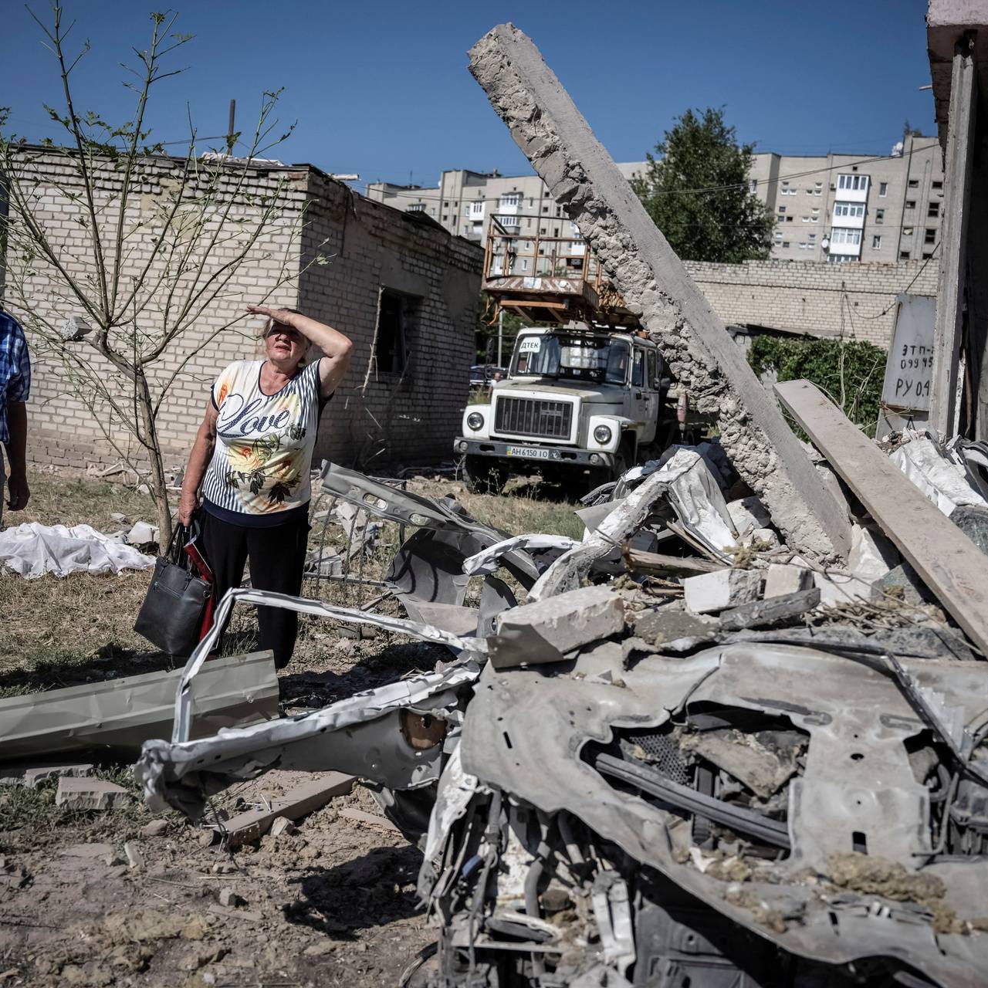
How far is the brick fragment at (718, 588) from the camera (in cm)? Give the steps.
Endpoints: (684, 599), (762, 580)
Actual size ≈ 24.7 cm
Apparent size = √((762 - 684)² + (599 - 580)²) = 80 px
Focal length ≈ 930 px
Distance = focal length × actual size / apparent size = 930 × 24.7 / 80 = 287.1 cm
